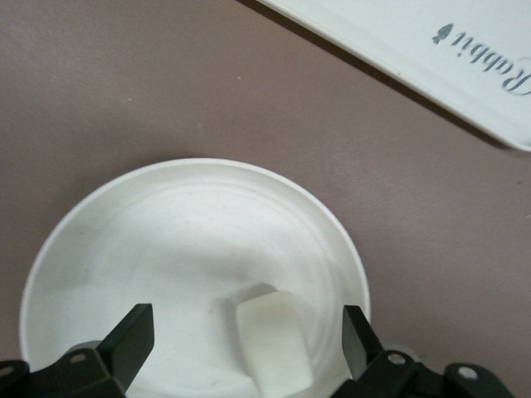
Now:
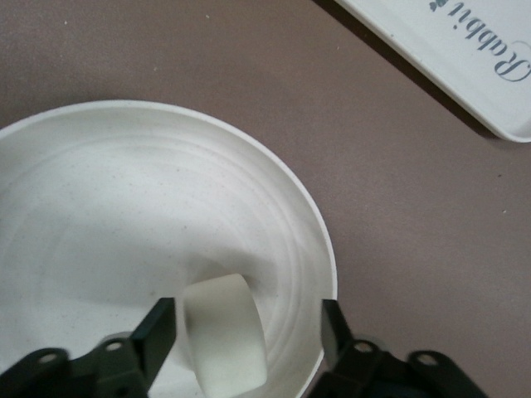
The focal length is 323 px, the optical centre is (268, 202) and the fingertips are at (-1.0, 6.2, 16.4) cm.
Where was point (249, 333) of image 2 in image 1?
[295, 342]
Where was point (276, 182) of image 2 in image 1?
[308, 211]
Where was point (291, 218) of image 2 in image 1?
[323, 240]
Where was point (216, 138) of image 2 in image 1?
[254, 179]
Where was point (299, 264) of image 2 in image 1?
[333, 279]
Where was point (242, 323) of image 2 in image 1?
[288, 334]
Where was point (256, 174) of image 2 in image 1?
[290, 205]
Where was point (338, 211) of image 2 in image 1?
[365, 229]
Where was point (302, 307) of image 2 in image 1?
[339, 316]
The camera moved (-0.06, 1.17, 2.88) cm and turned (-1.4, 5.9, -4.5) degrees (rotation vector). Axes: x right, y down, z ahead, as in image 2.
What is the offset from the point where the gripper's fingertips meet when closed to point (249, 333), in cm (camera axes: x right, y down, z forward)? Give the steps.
Same point in image 1: (295, 342)
Lens distortion: small
Without the rotation = (295, 342) rotated by (1.4, -5.9, 4.5) degrees = (251, 333)
Disparity in x = 251 - 249 = 2 px, too small to triangulate
Estimated depth ≈ 15.1 cm
Right of the camera = (x - centre x) × depth / focal length = (249 - 268) × 15.1 / 323 = -0.9 cm
Down from the camera = (y - centre y) × depth / focal length = (333 - 202) × 15.1 / 323 = 6.1 cm
From the fingertips = (right, down, depth) - fingertips = (-0.9, 6.1, 15.1) - (-1.0, 6.2, 16.4) = (0.1, -0.1, -1.3) cm
Between the fingers? yes
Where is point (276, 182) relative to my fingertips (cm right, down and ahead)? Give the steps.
Same point in image 1: (308, 211)
Lens distortion: small
Without the rotation = (308, 211) rotated by (1.4, -5.9, 4.5) degrees = (274, 205)
Disparity in y = 205 - 182 = 23 px
Pixels from centre = 205 - 202 = 3 px
Depth = (focal length × move down - pixels from centre × move ahead) / disparity = (323 × 1.17 - 3 × 2.88) / 23 = (377.91 - 8.64) / 23 = 369.27 / 23 = 16.1 cm
Right of the camera = (x - centre x) × depth / focal length = (276 - 268) × 16.1 / 323 = 0.4 cm
Down from the camera = (y - centre y) × depth / focal length = (182 - 202) × 16.1 / 323 = -1.0 cm
From the fingertips = (right, down, depth) - fingertips = (0.4, -1.0, 16.1) - (-1.0, 6.2, 16.4) = (1.4, -7.2, -0.3) cm
Between the fingers? no
